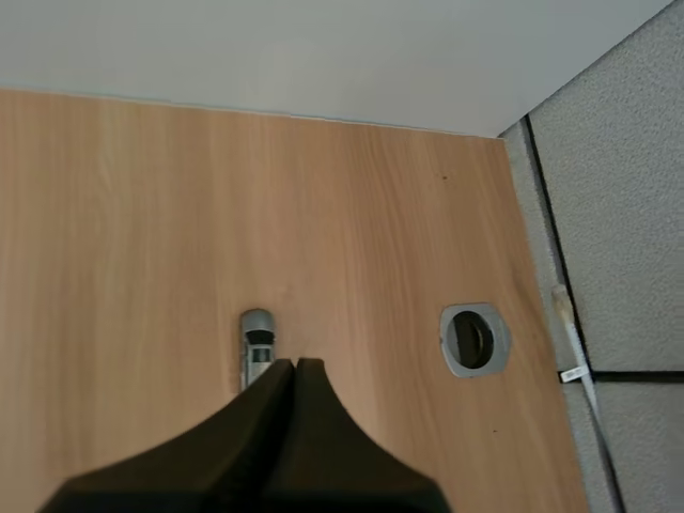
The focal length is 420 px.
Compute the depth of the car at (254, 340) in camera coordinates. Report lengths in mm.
Depth: 308 millimetres.
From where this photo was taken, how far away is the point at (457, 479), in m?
Its depth is about 0.361 metres.
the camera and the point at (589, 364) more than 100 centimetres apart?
no
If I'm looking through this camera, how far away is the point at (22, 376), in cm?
I'd say 27.0 centimetres.
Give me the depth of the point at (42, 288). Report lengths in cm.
It's roughly 28.5 centimetres from the lens.
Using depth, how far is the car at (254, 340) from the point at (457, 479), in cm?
I'd say 21.9 centimetres.
